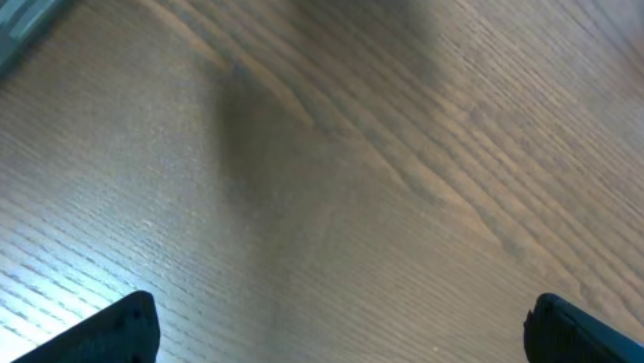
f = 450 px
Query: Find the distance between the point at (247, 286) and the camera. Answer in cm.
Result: 27.0 cm.
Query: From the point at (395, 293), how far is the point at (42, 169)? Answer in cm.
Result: Straight line: 21.9 cm.
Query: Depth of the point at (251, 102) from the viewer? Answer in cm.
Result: Around 27.3 cm.
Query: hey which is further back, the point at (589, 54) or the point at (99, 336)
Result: I think the point at (589, 54).
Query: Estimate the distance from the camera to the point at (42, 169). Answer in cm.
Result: Estimated at 24.1 cm.
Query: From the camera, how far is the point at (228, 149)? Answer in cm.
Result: I'd estimate 26.9 cm.
